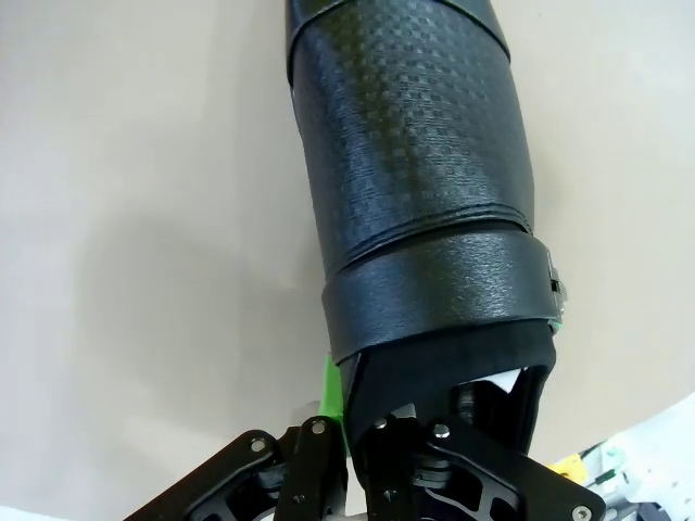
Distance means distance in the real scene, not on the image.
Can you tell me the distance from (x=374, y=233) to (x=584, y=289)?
16.2 cm

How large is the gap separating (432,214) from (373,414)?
54 millimetres

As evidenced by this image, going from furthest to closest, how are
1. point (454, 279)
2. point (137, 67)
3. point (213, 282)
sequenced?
point (213, 282) > point (137, 67) > point (454, 279)

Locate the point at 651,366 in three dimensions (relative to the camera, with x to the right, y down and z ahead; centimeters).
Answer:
(22.5, 7.4, 22.5)

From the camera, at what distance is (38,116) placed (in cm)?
15.1

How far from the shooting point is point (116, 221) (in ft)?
0.576

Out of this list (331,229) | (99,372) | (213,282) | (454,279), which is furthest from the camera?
(99,372)

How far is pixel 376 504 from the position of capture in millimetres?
75

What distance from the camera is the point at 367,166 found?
103 mm

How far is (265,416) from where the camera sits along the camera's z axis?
225mm

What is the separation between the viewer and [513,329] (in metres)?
0.091

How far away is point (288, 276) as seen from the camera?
0.190 meters

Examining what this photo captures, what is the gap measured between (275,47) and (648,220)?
22.0 centimetres

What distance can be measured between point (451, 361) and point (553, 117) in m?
0.138

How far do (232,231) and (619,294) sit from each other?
0.729ft

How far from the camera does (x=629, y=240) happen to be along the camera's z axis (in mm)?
186

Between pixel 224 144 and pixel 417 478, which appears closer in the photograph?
pixel 417 478

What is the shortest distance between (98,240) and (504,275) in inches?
7.56

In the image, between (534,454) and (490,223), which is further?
(534,454)

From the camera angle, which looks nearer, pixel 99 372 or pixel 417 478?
pixel 417 478

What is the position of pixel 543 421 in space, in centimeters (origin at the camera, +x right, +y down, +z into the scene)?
(13.6, 10.8, 23.7)

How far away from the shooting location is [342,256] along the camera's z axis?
0.109 meters

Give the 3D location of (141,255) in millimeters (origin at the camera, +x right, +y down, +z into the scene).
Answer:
(-106, -6, 183)
